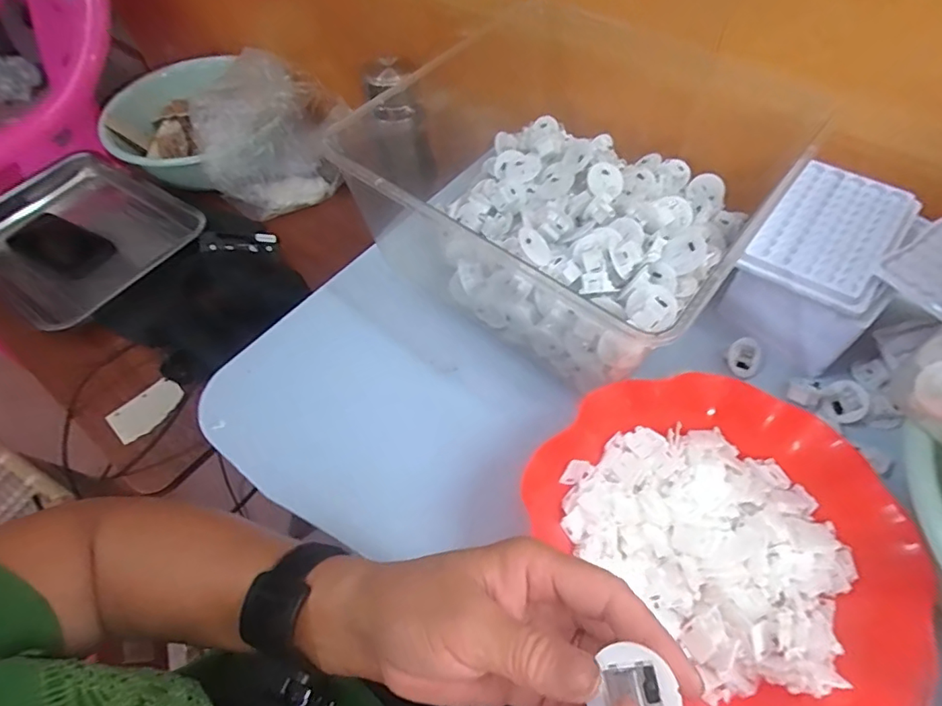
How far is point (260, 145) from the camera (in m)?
0.719
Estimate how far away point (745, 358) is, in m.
0.438
